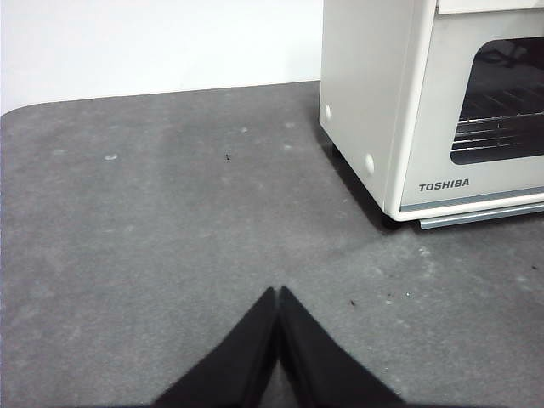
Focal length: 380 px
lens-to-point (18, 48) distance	59.5 cm.
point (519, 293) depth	27.5 cm.
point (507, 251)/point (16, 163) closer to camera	Point (507, 251).
